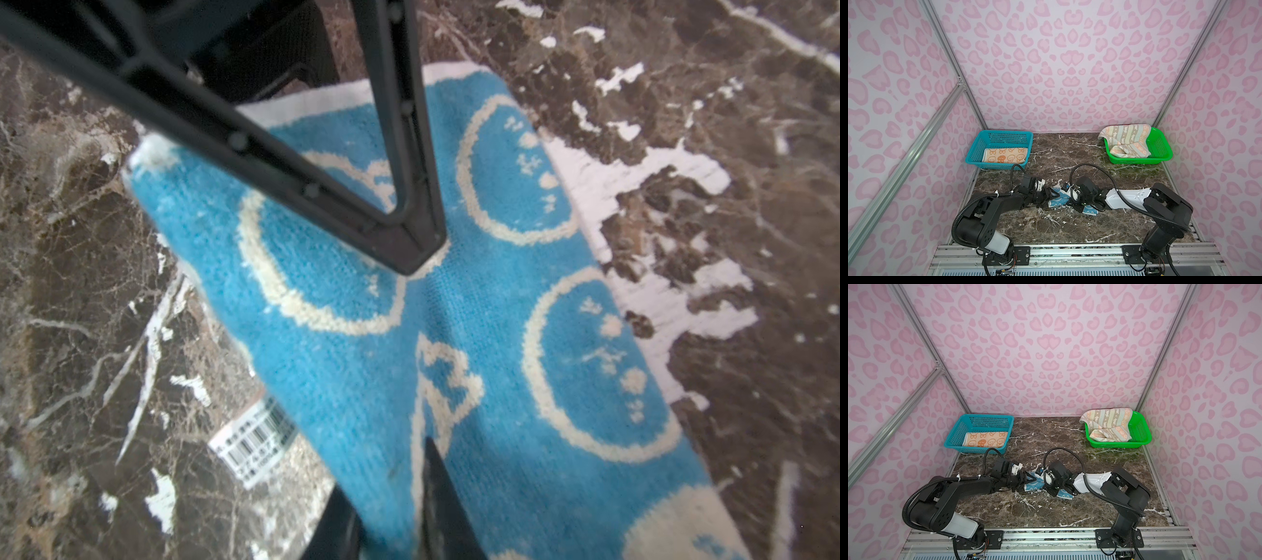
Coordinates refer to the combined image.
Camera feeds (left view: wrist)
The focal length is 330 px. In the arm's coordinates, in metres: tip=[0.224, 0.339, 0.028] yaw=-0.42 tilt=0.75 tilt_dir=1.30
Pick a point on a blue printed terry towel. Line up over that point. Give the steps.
Blue printed terry towel: pixel (483, 307)
Where the gripper would land: (388, 455)
Error right in the image ~ 0.031 m
Error up in the image ~ 0.041 m
Image right, in the arm's axes = (cos(yaw), sin(yaw)) = (cos(-0.42), sin(-0.42)) = (0.913, -0.408)
Image up, in the arm's axes = (-sin(yaw), cos(yaw)) = (0.408, 0.913)
Move = error right * image right + error up * image up = 0.031 * (0.913, -0.408) + 0.041 * (0.408, 0.913) = (0.045, 0.025) m
New position = tip + move = (0.224, 0.339) + (0.045, 0.025) = (0.269, 0.364) m
Distance to move = sqrt(0.045**2 + 0.025**2) = 0.051 m
Lined up before the move (within 0.02 m)? 0.051 >= 0.02, so no
